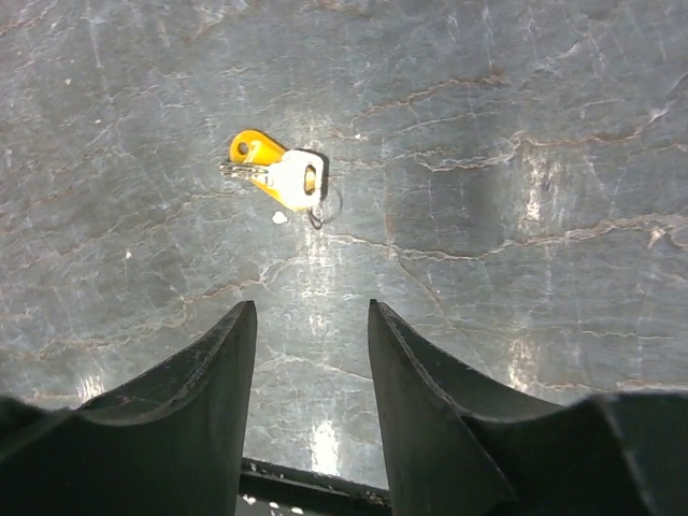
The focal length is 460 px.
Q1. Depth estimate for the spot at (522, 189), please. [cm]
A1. Looks like 19 centimetres.

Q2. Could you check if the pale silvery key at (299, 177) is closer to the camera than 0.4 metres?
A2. Yes.

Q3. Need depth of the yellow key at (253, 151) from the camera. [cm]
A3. That's 22 centimetres.

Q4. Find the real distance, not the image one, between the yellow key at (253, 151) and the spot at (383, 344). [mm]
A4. About 137 millimetres.

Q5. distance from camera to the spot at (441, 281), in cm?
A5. Looks like 21 centimetres.

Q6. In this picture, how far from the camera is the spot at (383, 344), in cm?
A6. The spot at (383, 344) sits about 11 centimetres away.

